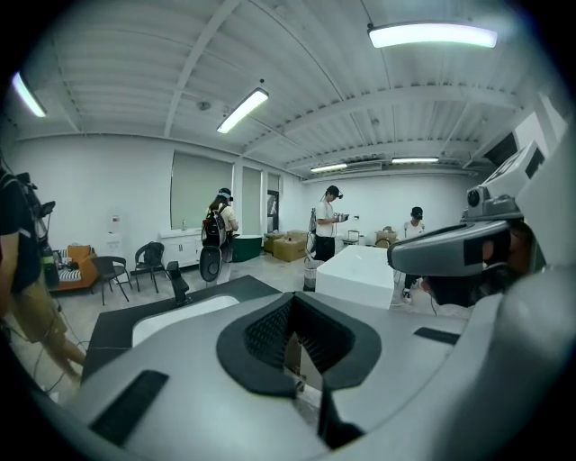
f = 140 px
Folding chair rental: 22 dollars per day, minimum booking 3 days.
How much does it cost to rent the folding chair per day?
It costs 22 dollars per day.

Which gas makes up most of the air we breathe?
Nitrogen.

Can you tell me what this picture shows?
A wide-angle view of a white room where several people, some wearing headgear, stand around behind a grey and black gripper device in the foreground.

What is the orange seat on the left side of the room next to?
It is next to a black chair.

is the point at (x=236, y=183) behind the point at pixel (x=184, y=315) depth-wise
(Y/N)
Y

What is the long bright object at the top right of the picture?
A ceiling light.

